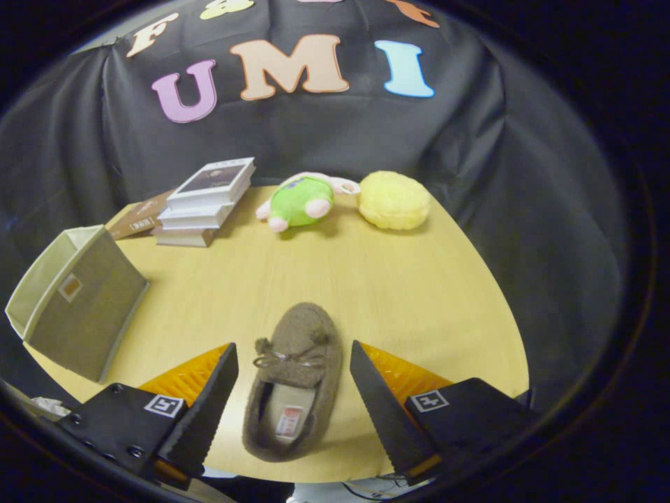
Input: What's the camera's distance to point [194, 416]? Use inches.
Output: Depth: 2.0 inches.
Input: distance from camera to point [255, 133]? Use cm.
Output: That's 66.8 centimetres.
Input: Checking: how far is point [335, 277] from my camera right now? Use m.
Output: About 0.388 metres.
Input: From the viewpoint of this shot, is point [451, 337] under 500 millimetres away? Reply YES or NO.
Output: YES
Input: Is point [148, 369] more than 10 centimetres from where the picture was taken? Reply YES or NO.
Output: YES
